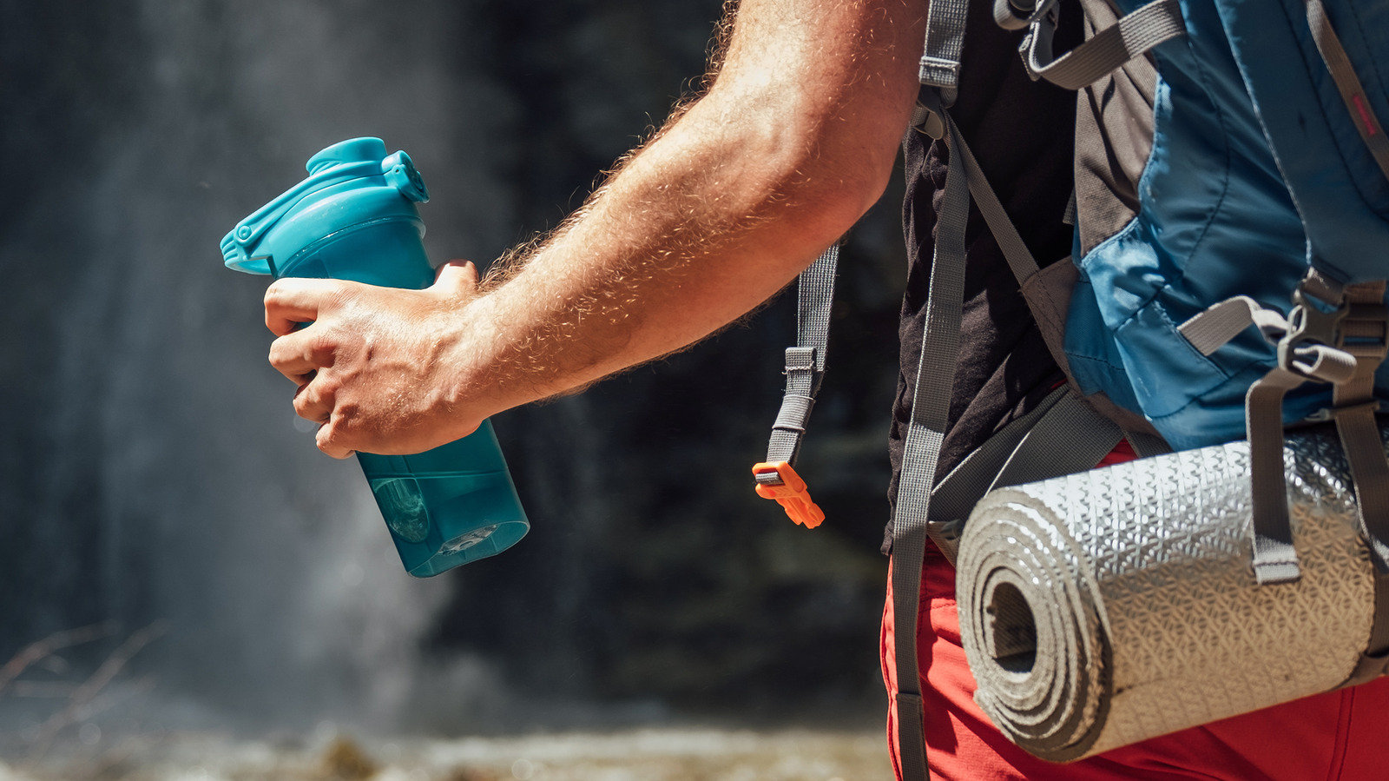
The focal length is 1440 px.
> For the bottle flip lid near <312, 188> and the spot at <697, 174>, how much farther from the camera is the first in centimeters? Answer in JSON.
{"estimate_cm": 15.6}
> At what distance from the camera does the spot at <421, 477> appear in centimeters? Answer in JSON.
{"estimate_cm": 70.2}
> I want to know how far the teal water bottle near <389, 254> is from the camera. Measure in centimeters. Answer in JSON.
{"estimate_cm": 70.5}
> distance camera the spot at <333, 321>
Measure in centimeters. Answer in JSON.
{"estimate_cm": 65.0}
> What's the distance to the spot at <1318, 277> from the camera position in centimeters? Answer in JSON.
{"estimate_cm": 45.9}
